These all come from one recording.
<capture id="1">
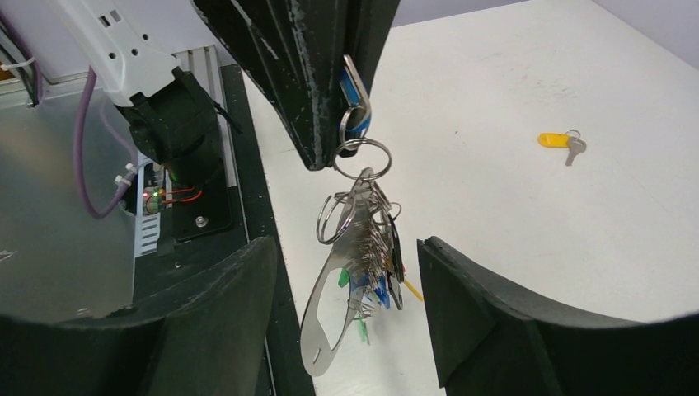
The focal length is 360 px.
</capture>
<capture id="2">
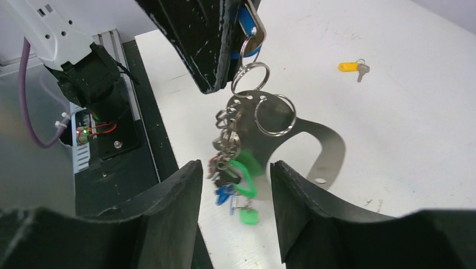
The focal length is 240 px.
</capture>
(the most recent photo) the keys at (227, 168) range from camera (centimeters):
18
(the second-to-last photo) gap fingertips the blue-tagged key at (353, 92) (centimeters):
6
